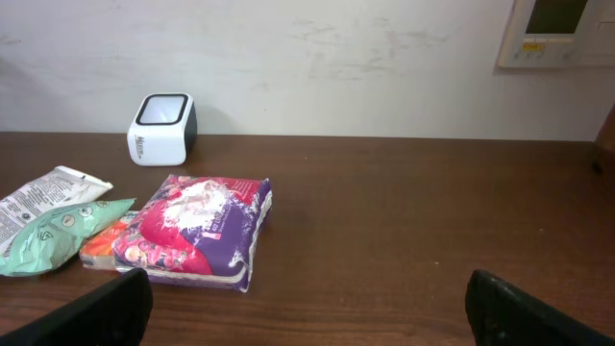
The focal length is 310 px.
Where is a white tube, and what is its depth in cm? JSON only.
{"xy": [43, 196], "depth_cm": 34.7}
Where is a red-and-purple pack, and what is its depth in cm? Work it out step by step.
Location: (197, 231)
Endpoints: (132, 221), (257, 236)
Span in pixels = √((257 - 132)² + (236 - 221)²) = 126 px
Real span ≈ 12.0 cm
Distance = focal length × real span / span in pixels = 310 × 12.0 / 126 = 29.5 cm
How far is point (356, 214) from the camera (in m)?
0.403
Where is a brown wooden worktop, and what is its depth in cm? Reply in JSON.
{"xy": [404, 231], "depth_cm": 37.6}
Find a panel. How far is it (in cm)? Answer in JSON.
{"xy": [557, 30], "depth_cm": 50.1}
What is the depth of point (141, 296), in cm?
9.0
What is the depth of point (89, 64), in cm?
56.9
